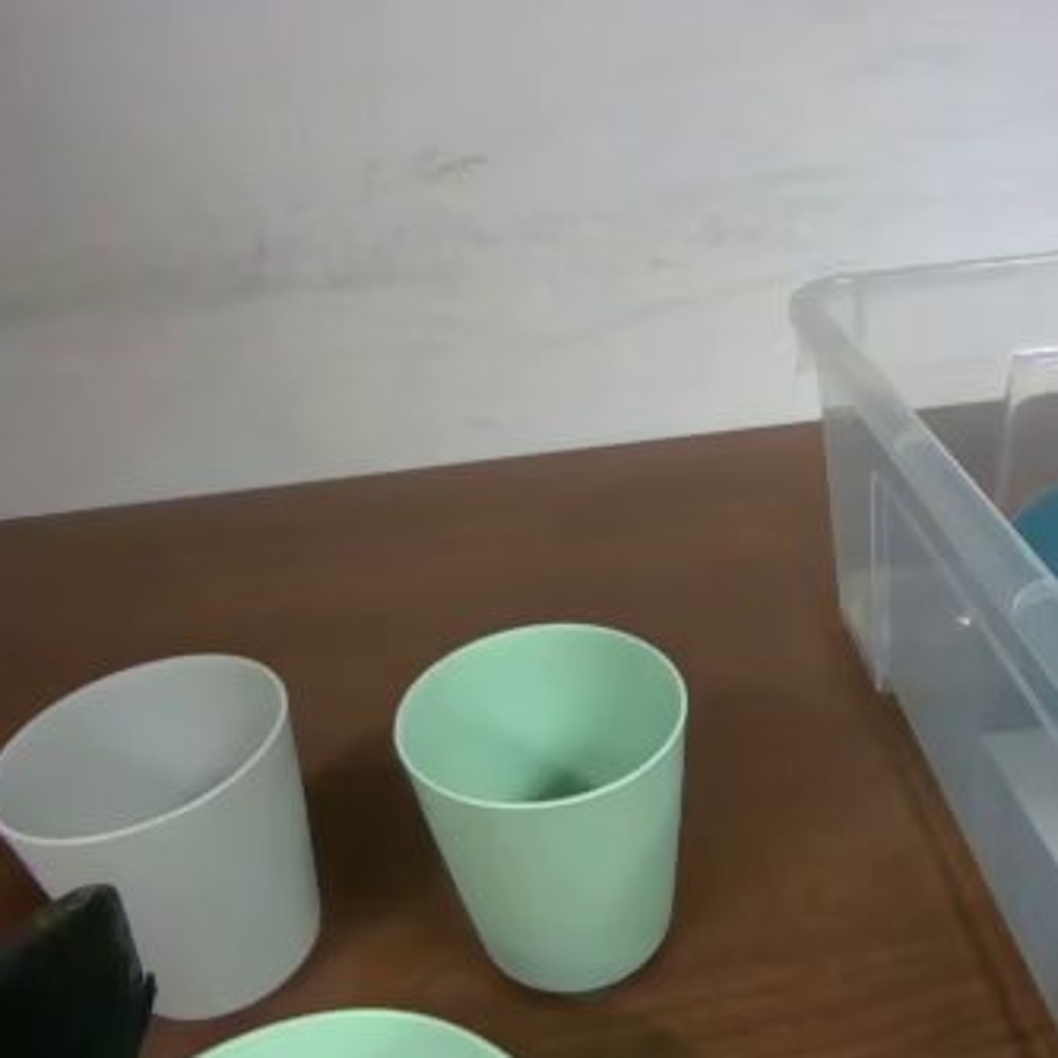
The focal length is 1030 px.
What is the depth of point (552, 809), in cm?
23.8
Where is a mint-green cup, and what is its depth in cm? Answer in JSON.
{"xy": [546, 714], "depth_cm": 31.5}
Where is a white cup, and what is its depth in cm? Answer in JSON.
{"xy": [144, 787], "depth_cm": 31.1}
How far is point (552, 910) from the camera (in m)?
0.262
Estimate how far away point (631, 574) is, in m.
0.493
